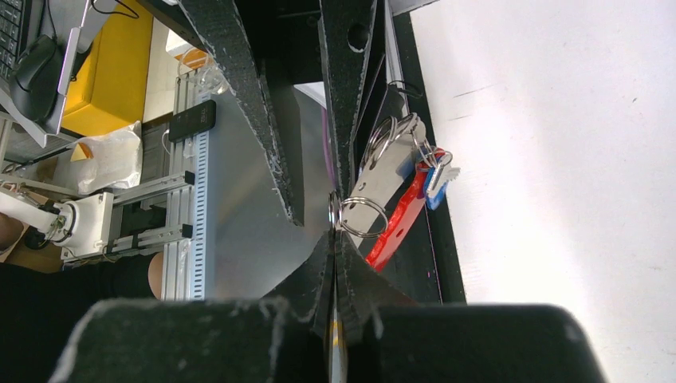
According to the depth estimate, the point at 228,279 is 67.9 cm from the camera.
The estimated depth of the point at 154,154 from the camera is 207.6 cm.
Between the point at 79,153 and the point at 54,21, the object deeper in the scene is the point at 79,153.
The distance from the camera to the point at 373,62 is 14.2 cm.
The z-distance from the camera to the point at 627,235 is 43.7 cm.
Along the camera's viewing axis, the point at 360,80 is 13.2 cm out.
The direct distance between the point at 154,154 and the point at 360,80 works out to 225.7 cm.
